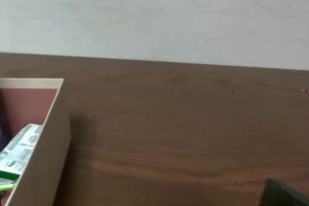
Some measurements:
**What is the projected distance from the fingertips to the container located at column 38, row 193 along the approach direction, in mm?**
112 millimetres

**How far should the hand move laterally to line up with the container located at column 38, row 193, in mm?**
75 millimetres left

